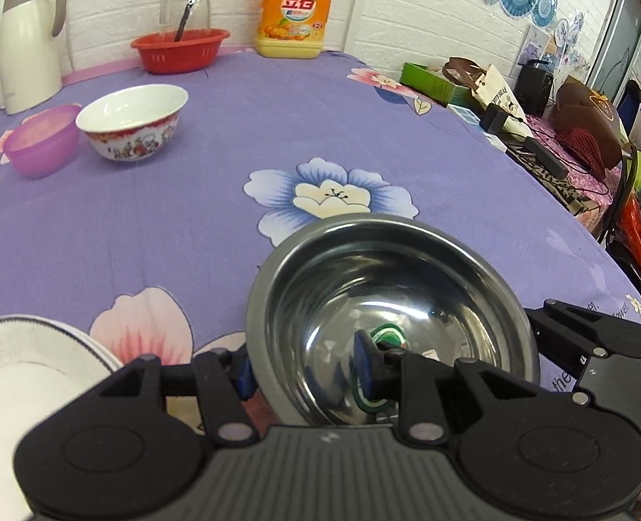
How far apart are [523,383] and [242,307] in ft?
0.484

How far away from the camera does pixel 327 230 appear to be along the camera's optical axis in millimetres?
154

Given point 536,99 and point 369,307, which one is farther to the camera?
point 536,99

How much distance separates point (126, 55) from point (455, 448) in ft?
2.483

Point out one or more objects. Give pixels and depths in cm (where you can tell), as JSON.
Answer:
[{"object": "pink bowl", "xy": [43, 142]}, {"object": "red basket", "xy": [181, 50], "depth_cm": 40.2}, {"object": "yellow detergent bottle", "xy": [294, 11], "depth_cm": 49.3}, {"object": "white patterned bowl", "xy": [135, 120]}, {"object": "steel bowl", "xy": [393, 282], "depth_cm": 18.0}, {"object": "white plate", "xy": [21, 387]}]

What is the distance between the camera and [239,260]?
203 mm

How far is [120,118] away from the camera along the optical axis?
263 millimetres

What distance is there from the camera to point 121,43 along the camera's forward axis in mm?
455

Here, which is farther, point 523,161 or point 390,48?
point 390,48

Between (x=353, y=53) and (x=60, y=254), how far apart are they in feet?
2.672

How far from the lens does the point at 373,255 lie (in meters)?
0.172

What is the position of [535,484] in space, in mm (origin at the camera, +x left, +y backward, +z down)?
(-38, -38, 40)

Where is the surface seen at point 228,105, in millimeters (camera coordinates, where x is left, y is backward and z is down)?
(117, -364, -193)

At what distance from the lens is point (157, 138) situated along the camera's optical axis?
240mm

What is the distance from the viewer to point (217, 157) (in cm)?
27.8

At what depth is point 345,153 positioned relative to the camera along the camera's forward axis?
1.037ft

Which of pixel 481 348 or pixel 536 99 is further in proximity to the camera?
pixel 536 99
